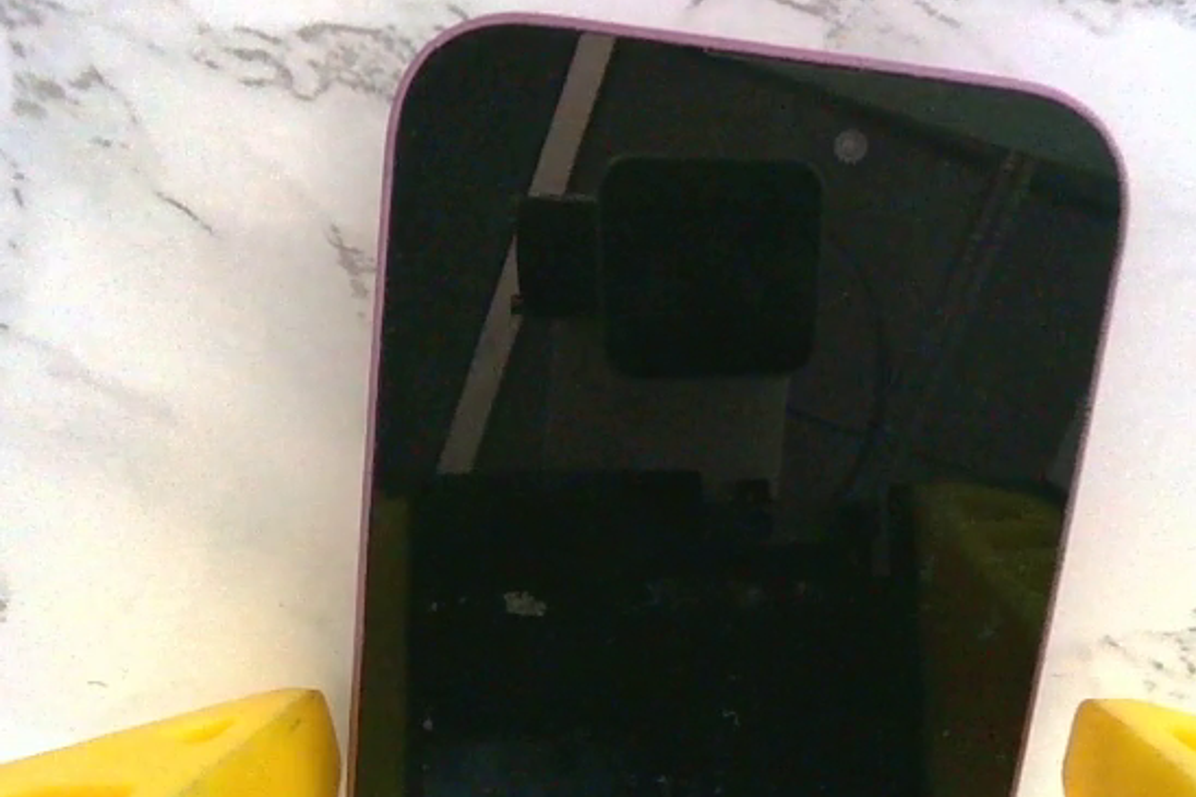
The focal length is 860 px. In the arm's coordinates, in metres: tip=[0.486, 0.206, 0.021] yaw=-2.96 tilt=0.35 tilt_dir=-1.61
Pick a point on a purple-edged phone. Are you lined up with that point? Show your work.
Purple-edged phone: pixel (743, 424)
Where the gripper would land: (703, 740)
Error right in the picture ≈ 0.003 m
Error up in the picture ≈ 0.035 m
Picture right, in the arm's axes = (cos(yaw), sin(yaw)) = (cos(-2.96), sin(-2.96)) = (-0.984, -0.181)
Picture up, in the arm's axes = (-sin(yaw), cos(yaw)) = (0.181, -0.984)
Move = error right × picture right + error up × picture up = 0.003 × (-0.984, -0.181) + 0.035 × (0.181, -0.984) = (0.003, -0.035) m
Goal = tip + move = (0.486, 0.206) + (0.003, -0.035) = (0.489, 0.171) m
Distance to move = √(0.003² + (-0.035)²) = 0.035 m
Lined up (within 0.02 m)? 0.035 ≥ 0.02, so no
